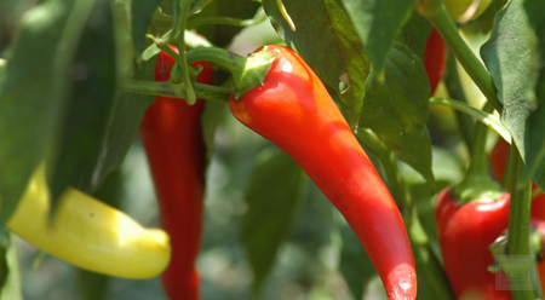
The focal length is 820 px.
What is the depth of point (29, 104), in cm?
24.9
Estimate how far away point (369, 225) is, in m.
0.338
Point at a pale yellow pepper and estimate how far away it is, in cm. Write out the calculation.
Pixel: (89, 232)
Opposite edges: (18, 205), (167, 264)
Span in pixels = sqrt((167 - 18)**2 + (264 - 205)**2) = 160 px
Actual span ~ 7.4 cm
Depth = focal length * actual span / span in pixels = 820 * 7.4 / 160 = 37.9 cm
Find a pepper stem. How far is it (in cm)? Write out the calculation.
Pixel: (237, 65)
Opposite edges: (187, 53), (267, 73)
Span in pixels = sqrt((267 - 187)**2 + (73 - 53)**2) = 82 px
Actual span ~ 3.4 cm
Depth = focal length * actual span / span in pixels = 820 * 3.4 / 82 = 34.0 cm
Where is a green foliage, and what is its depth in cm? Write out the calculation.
Pixel: (401, 109)
Opposite edges: (390, 51), (430, 188)
Span in pixels = sqrt((430 - 390)**2 + (188 - 51)**2) = 143 px
Actual span ~ 6.5 cm
Depth = focal length * actual span / span in pixels = 820 * 6.5 / 143 = 37.3 cm
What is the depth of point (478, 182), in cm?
41.2
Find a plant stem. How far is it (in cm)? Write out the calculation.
Pixel: (176, 90)
Opposite edges: (120, 85), (229, 94)
Span in pixels = sqrt((229 - 120)**2 + (94 - 85)**2) = 109 px
Actual span ~ 4.6 cm
Depth = focal length * actual span / span in pixels = 820 * 4.6 / 109 = 34.6 cm
